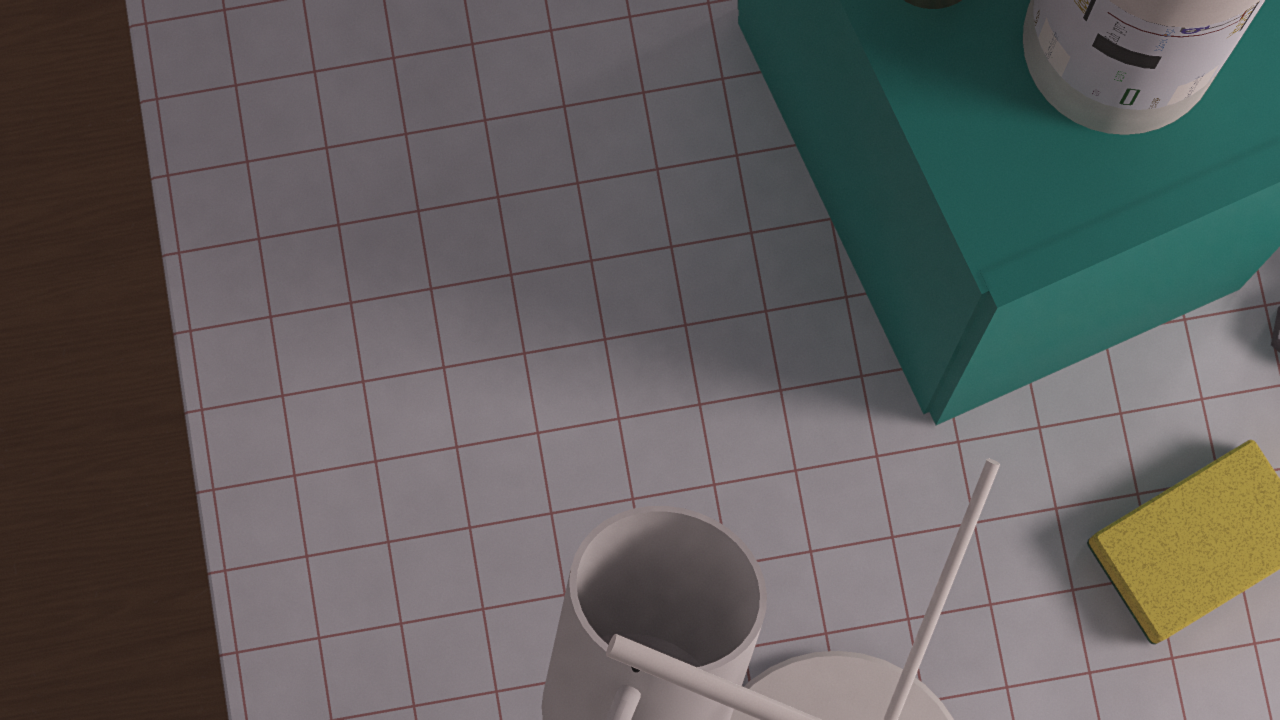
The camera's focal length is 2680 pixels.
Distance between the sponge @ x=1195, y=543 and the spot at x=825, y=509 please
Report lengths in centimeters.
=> around 20 centimeters
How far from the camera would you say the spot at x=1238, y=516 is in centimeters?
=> around 145 centimeters
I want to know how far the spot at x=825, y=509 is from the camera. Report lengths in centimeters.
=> around 149 centimeters
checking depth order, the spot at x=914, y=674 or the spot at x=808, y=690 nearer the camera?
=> the spot at x=914, y=674
